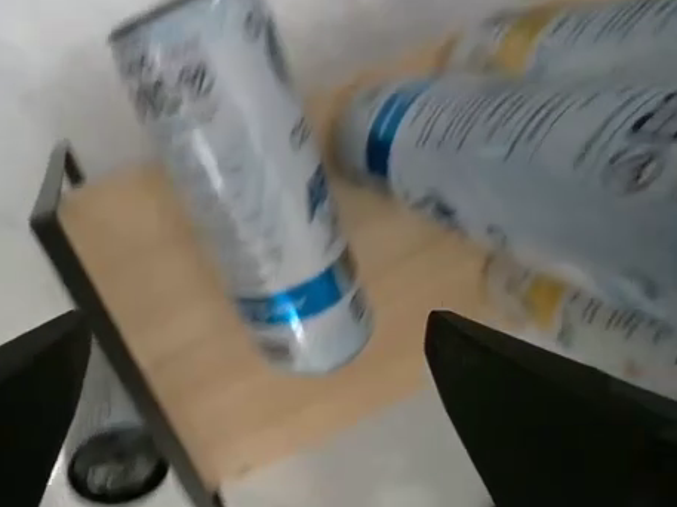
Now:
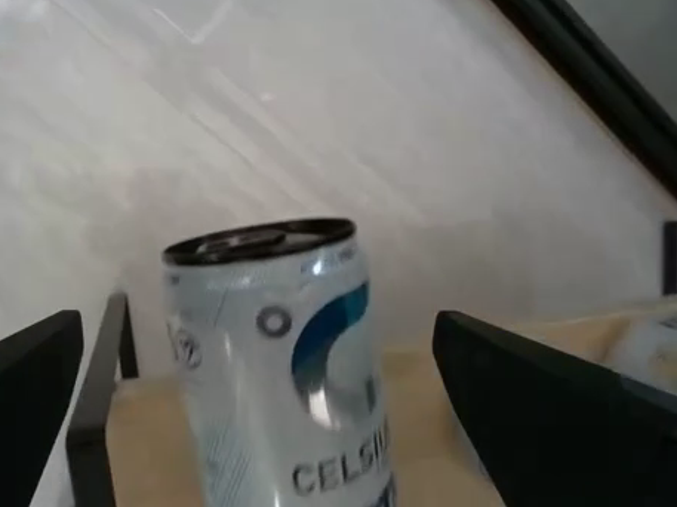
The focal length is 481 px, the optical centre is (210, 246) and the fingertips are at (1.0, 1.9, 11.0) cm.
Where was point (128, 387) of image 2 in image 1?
[77, 193]
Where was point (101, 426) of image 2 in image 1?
[56, 216]
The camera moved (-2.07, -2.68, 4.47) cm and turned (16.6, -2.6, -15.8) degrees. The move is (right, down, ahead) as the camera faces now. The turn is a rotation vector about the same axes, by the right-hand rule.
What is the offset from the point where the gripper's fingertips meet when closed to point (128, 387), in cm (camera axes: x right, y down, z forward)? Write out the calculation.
Match in image 1: (77, 193)
Lens distortion: small
With the camera's turn undone = (77, 193) rotated by (-16.6, 2.6, 15.8) degrees = (100, 300)
Disparity in y = 300 - 387 = -87 px
Pixels from centre = 300 - 246 = 54 px
Depth = (focal length * move down - pixels from centre * move ahead) / disparity = (481 * (-2.68) - 54 * 4.47) / (-87) = (-1289.08 - 241.38) / (-87) = -1530.46 / (-87) = 17.6 cm
Right of the camera = (x - centre x) * depth / focal length = (128 - 210) * 17.6 / 481 = -3.0 cm
Down from the camera = (y - centre y) * depth / focal length = (387 - 246) * 17.6 / 481 = 5.2 cm
From the fingertips = (right, down, depth) - fingertips = (-3.0, 5.2, 17.6) - (1.0, 1.9, 11.0) = (-4.0, 3.3, 6.6) cm
Would the fingertips close on that exact spot? no
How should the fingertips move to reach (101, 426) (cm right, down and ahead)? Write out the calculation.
Match in image 1: (56, 216)
Lens distortion: small
With the camera's turn undone = (56, 216) rotated by (-16.6, 2.6, 15.8) degrees = (73, 317)
Disparity in y = 317 - 426 = -109 px
Pixels from centre = 317 - 246 = 71 px
Depth = (focal length * move down - pixels from centre * move ahead) / disparity = (481 * (-2.68) - 71 * 4.47) / (-109) = (-1289.08 - 317.37) / (-109) = -1606.45 / (-109) = 14.7 cm
Right of the camera = (x - centre x) * depth / focal length = (101 - 210) * 14.7 / 481 = -3.3 cm
Down from the camera = (y - centre y) * depth / focal length = (426 - 246) * 14.7 / 481 = 5.5 cm
From the fingertips = (right, down, depth) - fingertips = (-3.3, 5.5, 14.7) - (1.0, 1.9, 11.0) = (-4.3, 3.6, 3.7) cm
Would the fingertips close on that exact spot? no
